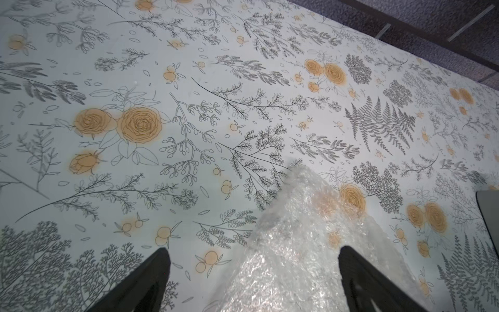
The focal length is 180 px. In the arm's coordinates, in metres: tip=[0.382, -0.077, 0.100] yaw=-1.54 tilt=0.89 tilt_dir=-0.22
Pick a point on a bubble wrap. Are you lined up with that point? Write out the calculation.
Bubble wrap: at (284, 276)
Spot straight below the gripper: (227, 244)
Gap right in the image ≈ 0.057 m
Gap up in the image ≈ -0.028 m
Image right, in the arm's axes = (cos(yaw), sin(yaw)) = (cos(-1.54), sin(-1.54)) = (0.031, -1.000)
Image up, in the arm's axes = (-sin(yaw), cos(yaw)) = (1.000, 0.031)
Move = gap right × image right + gap up × image up = 0.057 × (0.031, -1.000) + (-0.028) × (1.000, 0.031) = (-0.026, -0.058) m
New position = tip + move = (0.382, -0.077) + (-0.026, -0.058) = (0.356, -0.135) m
Length of the move = √((-0.026)² + (-0.058)²) = 0.064 m
Lined up (within 0.02 m)? 0.064 ≥ 0.02, so no
